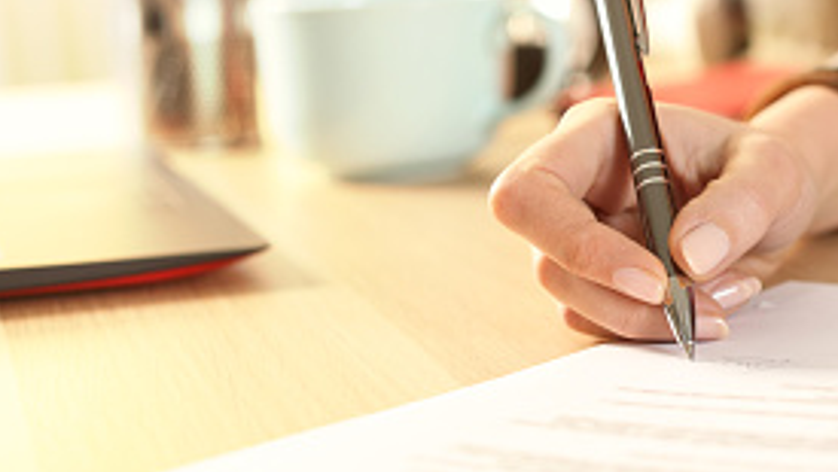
(1) camera to the teal coffee mug seen at column 397, row 74 distance pls
No need to be exact. Spell it out.
Solution: one hundred five centimetres
(2) Which has the larger depth value, the silver pen seen at column 638, row 114 or the surface at column 537, row 41?
Solution: the surface at column 537, row 41
(3) Between the silver pen seen at column 638, row 114 and the teal coffee mug seen at column 397, row 74, what's the distance? No need to be exact. Spell it out.
Solution: twenty-eight centimetres
(4) Looking at this photo, what's the depth of the surface at column 671, row 223? No need to be exact. Spell it out.
Solution: seventy-seven centimetres
(5) How far is the surface at column 190, row 284 from where the picture was taken? No need to be exact. Spell it out.
Solution: eighty-seven centimetres
(6) Guess how far the surface at column 211, row 138 is from the lens. No need to be exact. Spell it out.
Solution: one hundred eighteen centimetres
(7) How far do you reckon the surface at column 537, row 41 is from the surface at column 190, row 284? No need to be exact. Spell it out.
Solution: twenty-six centimetres
